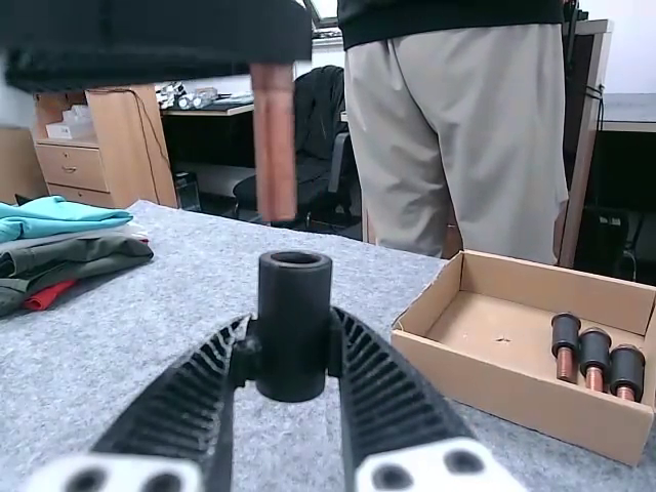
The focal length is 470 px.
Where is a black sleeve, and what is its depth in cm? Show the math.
Position in the image: (294, 323)
Opposite edges: (288, 402), (293, 250)
Apparent span = √((293 - 288)² + (402 - 250)²) = 152 px
True span ≈ 3.9 cm
Depth = focal length · true span / apparent span = 470 · 3.9 / 152 = 12.1 cm
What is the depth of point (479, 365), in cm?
29.2
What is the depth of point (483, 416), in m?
0.281
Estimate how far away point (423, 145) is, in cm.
67.8
